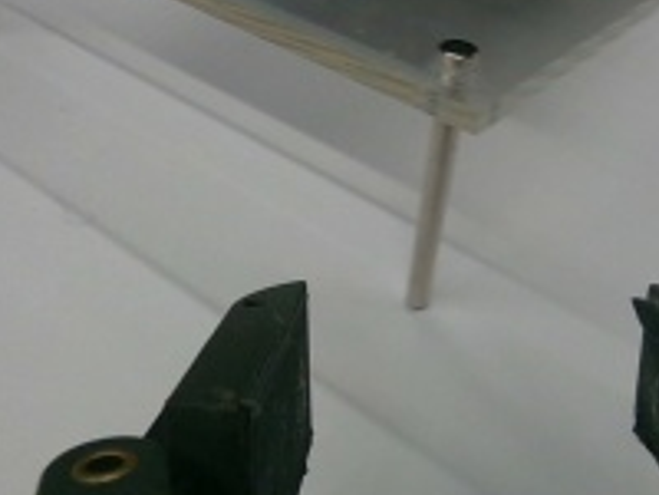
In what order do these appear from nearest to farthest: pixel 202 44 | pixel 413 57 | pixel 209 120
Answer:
pixel 413 57
pixel 209 120
pixel 202 44

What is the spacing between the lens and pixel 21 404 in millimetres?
178

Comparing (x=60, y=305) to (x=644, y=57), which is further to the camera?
(x=644, y=57)

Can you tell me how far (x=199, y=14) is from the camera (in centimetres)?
28.9

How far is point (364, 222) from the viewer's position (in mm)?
208

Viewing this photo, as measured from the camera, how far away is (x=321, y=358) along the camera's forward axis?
178mm

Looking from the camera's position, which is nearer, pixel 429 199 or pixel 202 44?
pixel 429 199

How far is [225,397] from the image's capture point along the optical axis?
0.072m

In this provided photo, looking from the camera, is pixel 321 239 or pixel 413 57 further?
pixel 321 239

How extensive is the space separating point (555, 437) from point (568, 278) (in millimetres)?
48

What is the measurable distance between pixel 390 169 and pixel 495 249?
0.044m

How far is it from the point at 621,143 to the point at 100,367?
16.6 cm

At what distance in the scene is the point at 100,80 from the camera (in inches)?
10.45

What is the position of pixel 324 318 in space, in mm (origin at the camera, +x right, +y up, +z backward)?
(-1, -18, -186)

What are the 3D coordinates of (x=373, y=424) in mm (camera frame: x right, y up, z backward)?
(11, -41, -164)

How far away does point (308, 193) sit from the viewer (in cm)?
21.8

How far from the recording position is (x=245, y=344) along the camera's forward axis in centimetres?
8.3

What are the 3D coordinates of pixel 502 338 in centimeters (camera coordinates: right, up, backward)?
(4.4, -2.3, -17.6)

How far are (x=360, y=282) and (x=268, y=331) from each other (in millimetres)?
109

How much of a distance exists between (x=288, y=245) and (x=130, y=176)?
59 millimetres

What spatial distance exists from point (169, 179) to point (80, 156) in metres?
0.033

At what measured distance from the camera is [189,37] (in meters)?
0.279

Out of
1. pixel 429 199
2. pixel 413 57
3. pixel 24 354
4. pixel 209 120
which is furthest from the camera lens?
pixel 209 120
